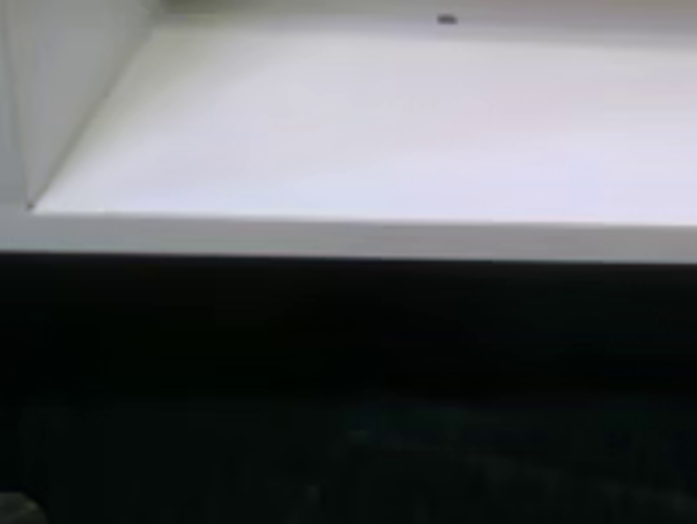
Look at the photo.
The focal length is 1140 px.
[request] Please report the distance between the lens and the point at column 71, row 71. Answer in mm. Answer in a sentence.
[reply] The depth is 352 mm.
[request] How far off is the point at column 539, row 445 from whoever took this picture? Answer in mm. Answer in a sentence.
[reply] I'd estimate 380 mm.
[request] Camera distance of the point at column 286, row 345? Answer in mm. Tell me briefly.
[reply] About 437 mm from the camera.
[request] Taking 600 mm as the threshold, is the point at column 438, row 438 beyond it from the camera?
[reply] No.
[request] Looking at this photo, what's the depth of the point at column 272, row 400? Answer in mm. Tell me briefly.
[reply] Roughly 408 mm.
